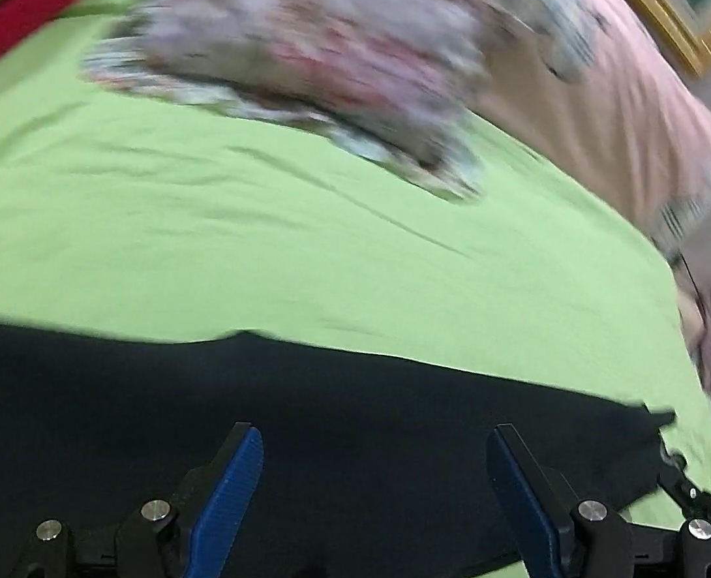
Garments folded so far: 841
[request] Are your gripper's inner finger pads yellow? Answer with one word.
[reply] No
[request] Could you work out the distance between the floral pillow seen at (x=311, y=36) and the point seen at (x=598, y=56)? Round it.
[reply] about 50cm
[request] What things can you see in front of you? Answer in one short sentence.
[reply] I can see a black cloth, a light green sheet, a floral item with a frilled edge, some pink fabric, something red in a corner, part of a gold frame and my gripper's two fingers.
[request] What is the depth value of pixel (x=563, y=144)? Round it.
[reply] about 61cm
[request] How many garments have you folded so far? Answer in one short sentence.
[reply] I have folded 841 garments so far.
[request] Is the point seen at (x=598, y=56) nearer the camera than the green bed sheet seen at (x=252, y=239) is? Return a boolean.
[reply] false
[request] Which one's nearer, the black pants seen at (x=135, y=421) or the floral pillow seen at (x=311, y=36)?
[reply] the black pants
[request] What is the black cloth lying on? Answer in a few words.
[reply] On the light green sheet.
